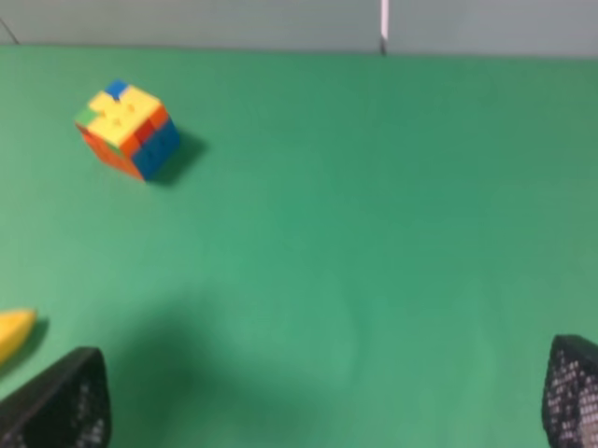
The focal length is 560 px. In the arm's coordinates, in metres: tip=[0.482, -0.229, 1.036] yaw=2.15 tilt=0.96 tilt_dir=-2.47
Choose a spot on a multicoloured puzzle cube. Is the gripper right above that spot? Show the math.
Multicoloured puzzle cube: at (128, 128)
Where the gripper would land: below the image
Offset right in the image ≈ -0.170 m
Offset up in the image ≈ 0.275 m
Image right, in the arm's axes = (cos(yaw), sin(yaw)) = (cos(2.15), sin(2.15)) = (-0.547, 0.837)
Image up, in the arm's axes = (-sin(yaw), cos(yaw)) = (-0.837, -0.547)
Move = offset right × image right + offset up × image up = -0.170 × (-0.547, 0.837) + 0.275 × (-0.837, -0.547) = (-0.137, -0.293) m
New position = tip + move = (0.482, -0.229) + (-0.137, -0.293) = (0.345, -0.522) m
Distance to move = √((-0.137)² + (-0.293)²) = 0.323 m
Lined up (within 0.02 m)? 0.323 ≥ 0.02, so no
